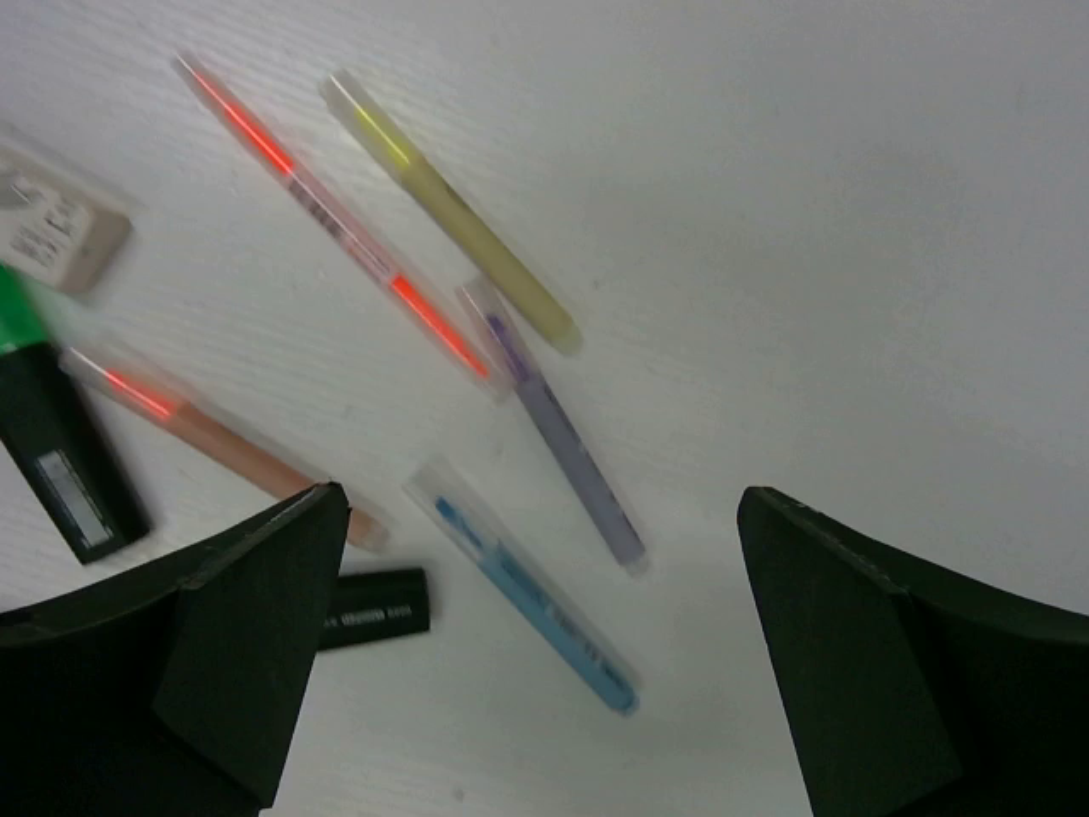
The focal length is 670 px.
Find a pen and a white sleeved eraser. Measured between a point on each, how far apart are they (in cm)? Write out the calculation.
Pen: at (358, 111), depth ≈ 22.6 cm
White sleeved eraser: at (58, 234), depth ≈ 20.6 cm
Gap across the image ≈ 9.9 cm
Depth gap = 22.6 − 20.6 = 2.0 cm
Distance = √(gap across the image² + depth gap²) = √(9.9² + 2.0²) = 10.1 cm
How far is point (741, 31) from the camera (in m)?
0.236
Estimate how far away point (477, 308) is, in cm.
23.4
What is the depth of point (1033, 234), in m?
0.252
